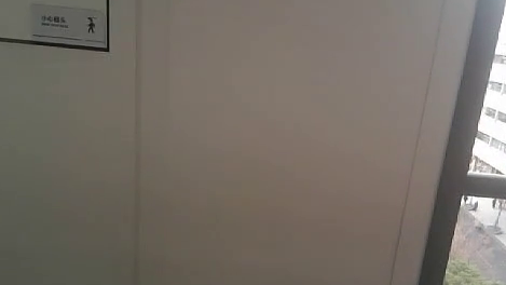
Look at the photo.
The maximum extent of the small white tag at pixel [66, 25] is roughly 12.6 centimeters.
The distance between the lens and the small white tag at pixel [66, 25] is 91.6 centimeters.
